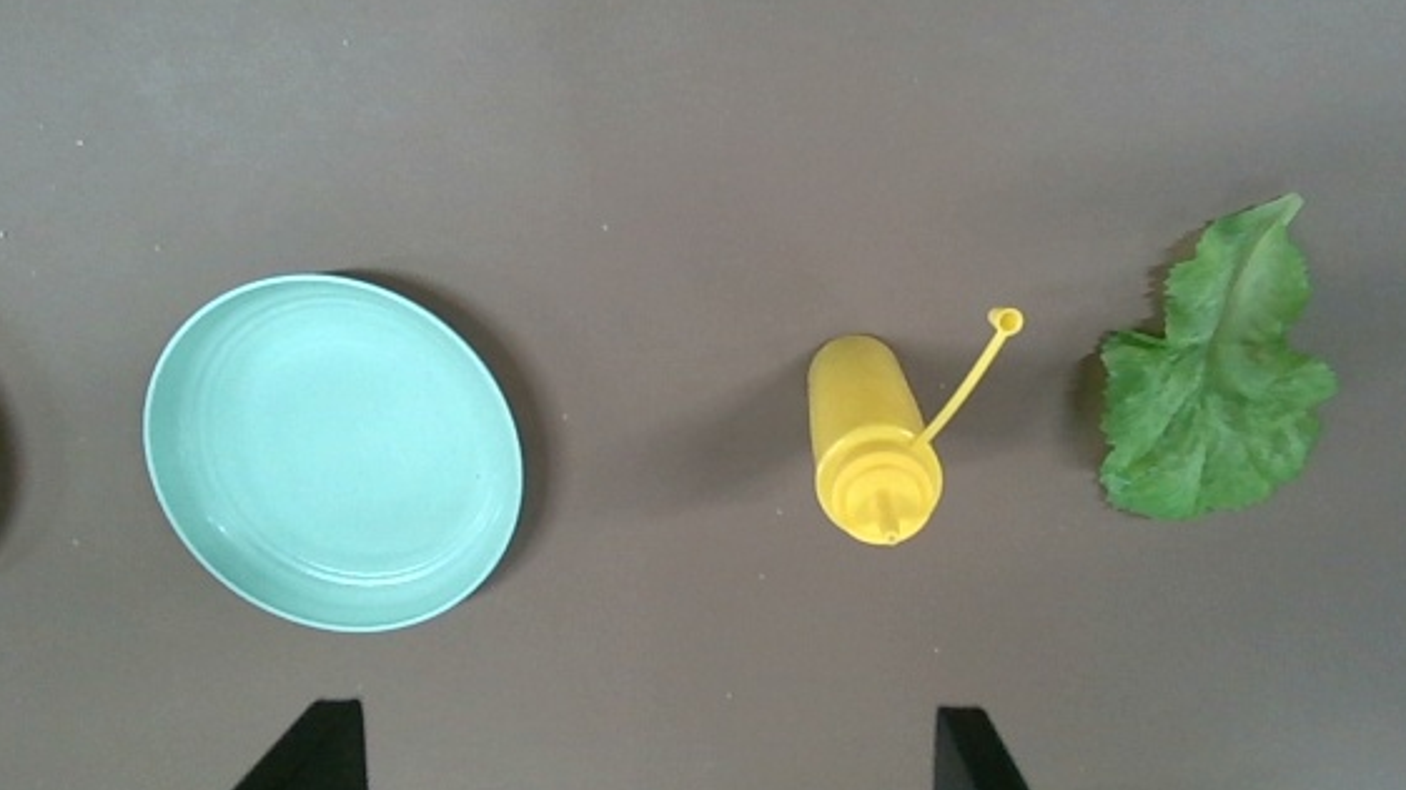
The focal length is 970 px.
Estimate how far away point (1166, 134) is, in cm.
45.6
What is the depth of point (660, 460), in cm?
51.8
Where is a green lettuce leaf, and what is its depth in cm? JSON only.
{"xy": [1209, 422], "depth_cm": 48.7}
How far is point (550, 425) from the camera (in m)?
0.515
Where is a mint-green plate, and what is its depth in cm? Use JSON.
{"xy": [329, 440], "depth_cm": 51.8}
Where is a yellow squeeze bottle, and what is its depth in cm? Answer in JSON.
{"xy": [880, 477], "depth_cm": 35.5}
